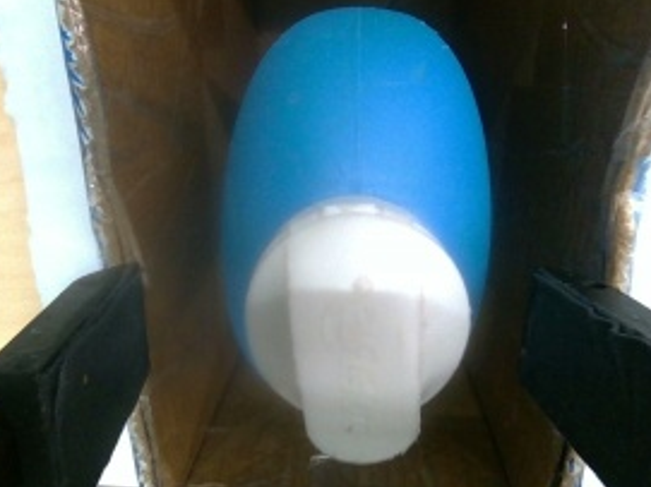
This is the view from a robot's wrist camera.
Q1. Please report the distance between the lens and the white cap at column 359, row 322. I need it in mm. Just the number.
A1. 68

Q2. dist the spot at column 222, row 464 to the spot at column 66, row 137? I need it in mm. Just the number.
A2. 197

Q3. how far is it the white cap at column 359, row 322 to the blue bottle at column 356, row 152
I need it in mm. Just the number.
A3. 32

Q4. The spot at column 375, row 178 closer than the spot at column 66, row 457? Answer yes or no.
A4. No

